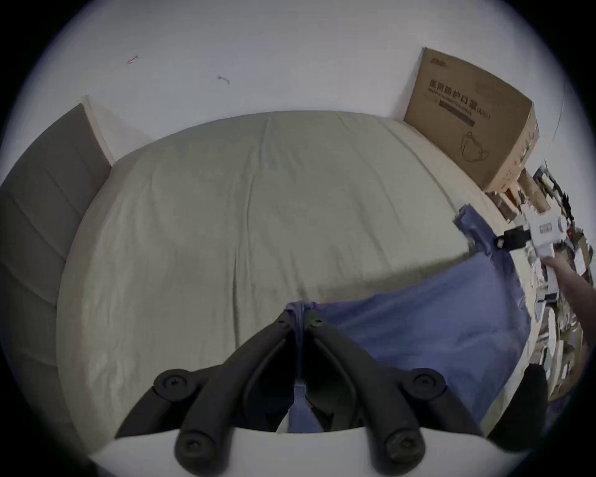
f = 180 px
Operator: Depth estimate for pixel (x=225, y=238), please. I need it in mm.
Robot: Maybe 249 millimetres.
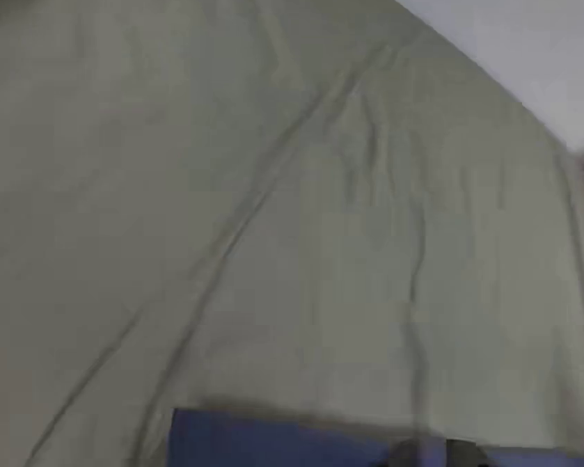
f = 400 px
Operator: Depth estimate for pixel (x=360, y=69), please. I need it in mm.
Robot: Maybe 506 millimetres.
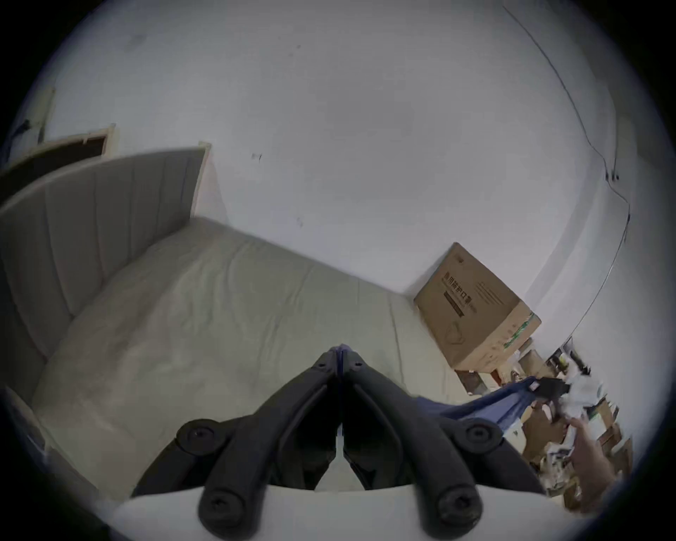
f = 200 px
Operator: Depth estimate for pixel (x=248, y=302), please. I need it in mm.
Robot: Maybe 631 millimetres.
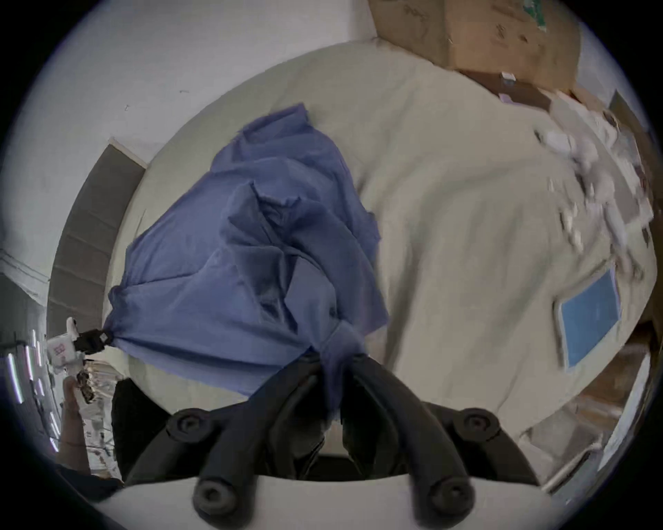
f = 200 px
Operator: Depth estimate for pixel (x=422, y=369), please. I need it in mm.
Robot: Maybe 125 millimetres.
